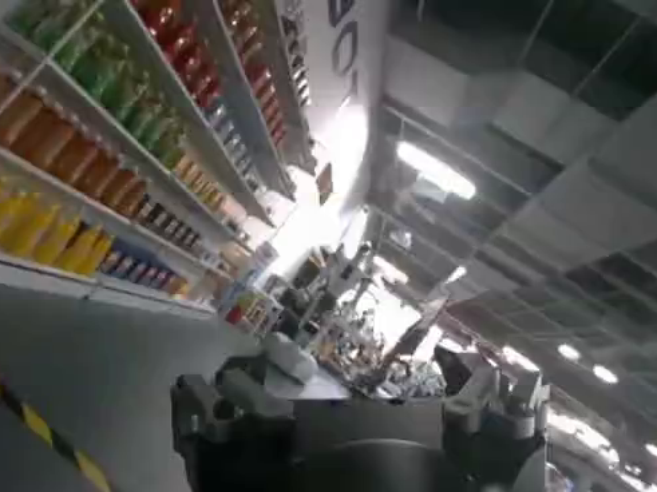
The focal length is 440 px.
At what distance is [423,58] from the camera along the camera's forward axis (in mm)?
4731

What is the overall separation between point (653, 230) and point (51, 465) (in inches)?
225.25

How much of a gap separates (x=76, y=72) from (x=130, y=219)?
32.70 inches

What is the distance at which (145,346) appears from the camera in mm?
2251

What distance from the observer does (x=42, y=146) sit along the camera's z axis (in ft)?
5.166

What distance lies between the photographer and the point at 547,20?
3916mm

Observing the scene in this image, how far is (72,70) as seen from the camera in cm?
152.1

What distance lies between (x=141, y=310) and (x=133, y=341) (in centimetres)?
74.6

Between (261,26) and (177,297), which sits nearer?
(261,26)

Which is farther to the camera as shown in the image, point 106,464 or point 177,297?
point 177,297

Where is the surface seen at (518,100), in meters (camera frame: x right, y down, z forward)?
(2.147, -1.637, 4.901)

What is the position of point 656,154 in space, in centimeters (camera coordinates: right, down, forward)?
(293.0, -81.8, 383.1)

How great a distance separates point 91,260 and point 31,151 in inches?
27.43

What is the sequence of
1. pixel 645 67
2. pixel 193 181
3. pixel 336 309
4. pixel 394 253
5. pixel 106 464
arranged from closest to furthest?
pixel 106 464 → pixel 193 181 → pixel 645 67 → pixel 336 309 → pixel 394 253

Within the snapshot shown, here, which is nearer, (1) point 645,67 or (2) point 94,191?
(2) point 94,191

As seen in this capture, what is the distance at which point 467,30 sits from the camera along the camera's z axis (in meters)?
4.601

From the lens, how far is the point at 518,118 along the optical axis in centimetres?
516.9

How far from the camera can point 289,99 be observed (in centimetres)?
308.3

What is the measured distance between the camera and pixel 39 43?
1.372 m

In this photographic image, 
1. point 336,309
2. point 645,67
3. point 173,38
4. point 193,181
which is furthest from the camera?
point 336,309

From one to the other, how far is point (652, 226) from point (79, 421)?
5.583 metres

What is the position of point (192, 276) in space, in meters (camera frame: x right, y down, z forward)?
(-1.166, 0.258, 3.734)

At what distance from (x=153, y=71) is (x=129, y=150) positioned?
37.7 centimetres
